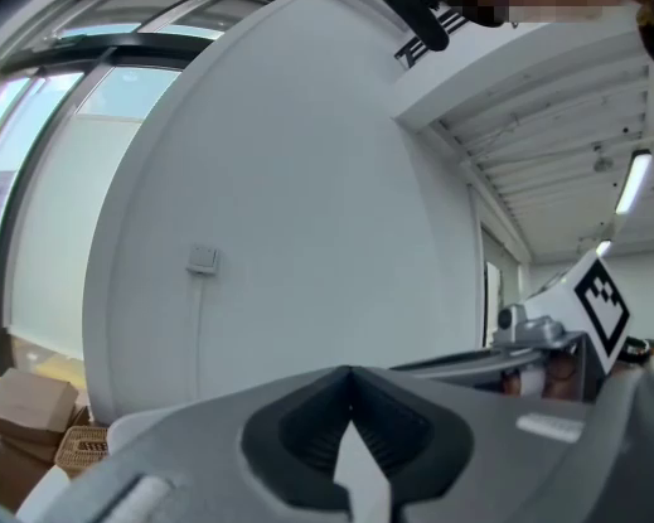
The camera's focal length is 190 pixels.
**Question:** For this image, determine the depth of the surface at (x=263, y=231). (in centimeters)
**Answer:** 63.9 centimeters, roughly.

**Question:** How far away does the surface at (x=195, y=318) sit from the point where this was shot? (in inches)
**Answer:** Roughly 19.6 inches.

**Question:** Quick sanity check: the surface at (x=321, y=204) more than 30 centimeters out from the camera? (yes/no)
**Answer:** yes

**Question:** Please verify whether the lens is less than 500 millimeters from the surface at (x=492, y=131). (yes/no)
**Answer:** no

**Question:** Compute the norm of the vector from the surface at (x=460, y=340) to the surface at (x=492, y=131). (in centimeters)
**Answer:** Close to 182.2 centimeters.

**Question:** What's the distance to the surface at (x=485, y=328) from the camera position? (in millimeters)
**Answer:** 2017 millimeters.

